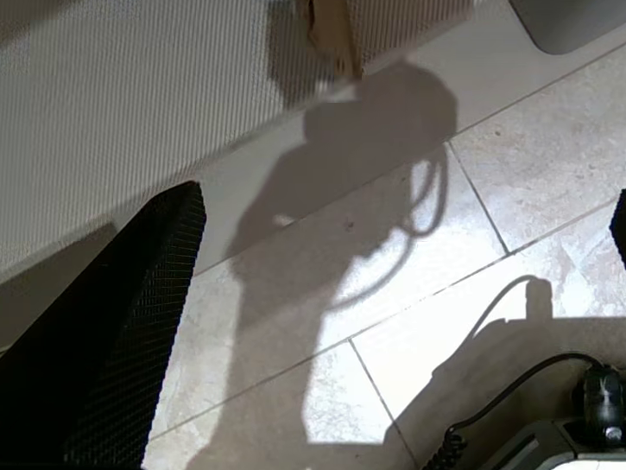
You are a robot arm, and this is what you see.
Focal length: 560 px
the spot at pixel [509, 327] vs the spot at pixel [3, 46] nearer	The spot at pixel [3, 46]
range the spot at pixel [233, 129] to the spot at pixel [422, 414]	49 cm
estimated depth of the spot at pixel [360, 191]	56 cm
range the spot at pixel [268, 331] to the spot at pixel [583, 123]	39 cm
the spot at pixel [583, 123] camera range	55 cm
